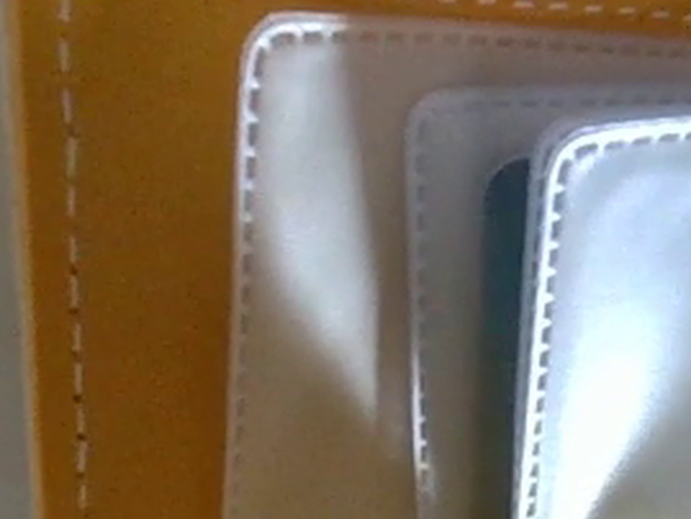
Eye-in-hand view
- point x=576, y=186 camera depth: 2.8 inches.
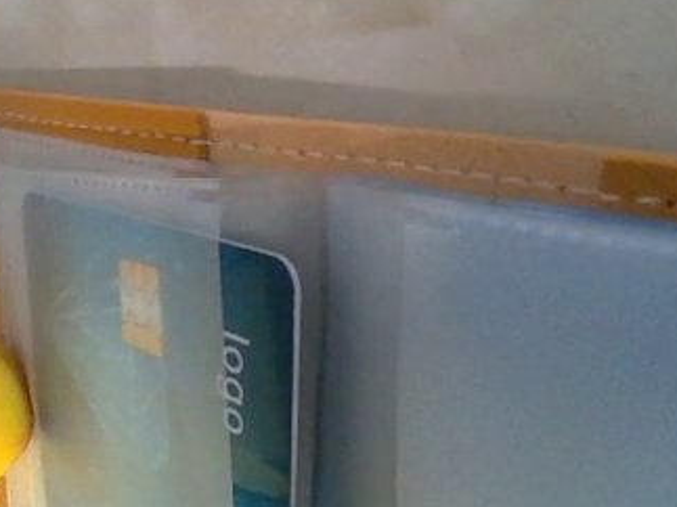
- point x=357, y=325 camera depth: 3.6 inches.
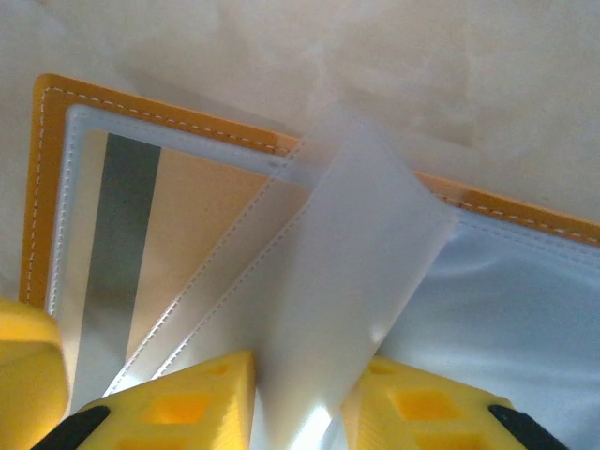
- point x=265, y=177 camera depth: 3.3 inches.
